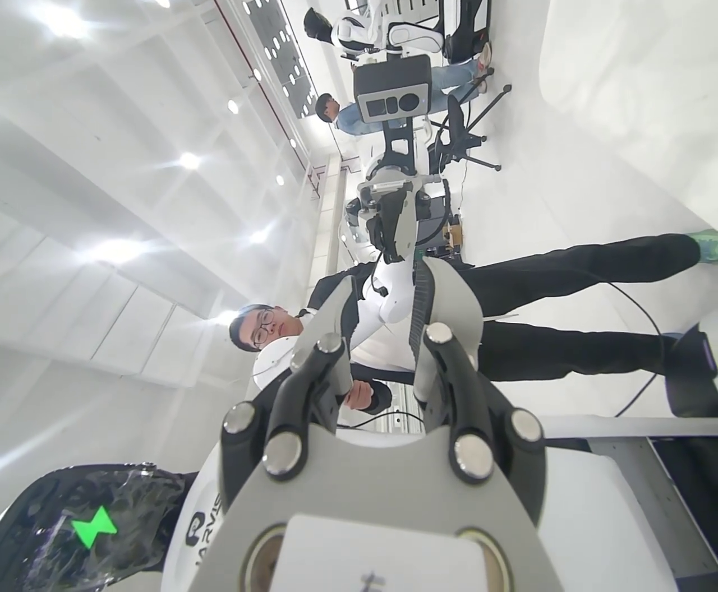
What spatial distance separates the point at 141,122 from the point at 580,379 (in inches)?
219.26

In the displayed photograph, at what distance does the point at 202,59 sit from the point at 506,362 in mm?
6300

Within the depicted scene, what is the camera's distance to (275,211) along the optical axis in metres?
5.295

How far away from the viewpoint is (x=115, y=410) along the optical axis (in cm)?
308.7

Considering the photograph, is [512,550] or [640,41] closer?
[512,550]

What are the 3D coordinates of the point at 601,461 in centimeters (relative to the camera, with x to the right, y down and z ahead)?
(27.5, 23.0, 31.2)

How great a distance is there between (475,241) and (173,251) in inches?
173.00

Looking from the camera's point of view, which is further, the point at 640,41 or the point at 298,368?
the point at 640,41

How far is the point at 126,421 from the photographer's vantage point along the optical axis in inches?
124.69

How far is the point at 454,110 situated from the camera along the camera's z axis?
212.3 centimetres

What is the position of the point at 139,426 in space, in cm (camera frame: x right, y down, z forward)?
(-314.7, 195.5, 326.7)

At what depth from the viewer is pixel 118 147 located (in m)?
3.178

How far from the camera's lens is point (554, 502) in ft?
0.929

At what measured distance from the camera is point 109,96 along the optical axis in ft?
10.305

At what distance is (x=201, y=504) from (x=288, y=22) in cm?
699.2

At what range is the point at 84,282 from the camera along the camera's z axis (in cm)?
297.6

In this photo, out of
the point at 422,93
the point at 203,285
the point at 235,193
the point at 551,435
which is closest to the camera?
the point at 422,93

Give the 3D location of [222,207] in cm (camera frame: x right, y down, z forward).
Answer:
(-273.2, -119.6, 431.2)

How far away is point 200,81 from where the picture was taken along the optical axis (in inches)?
164.19

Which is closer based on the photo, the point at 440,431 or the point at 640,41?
the point at 440,431

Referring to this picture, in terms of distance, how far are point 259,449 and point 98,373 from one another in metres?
4.587

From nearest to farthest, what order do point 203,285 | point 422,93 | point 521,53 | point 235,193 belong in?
point 422,93 < point 521,53 < point 203,285 < point 235,193

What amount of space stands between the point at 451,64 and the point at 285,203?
4230 millimetres
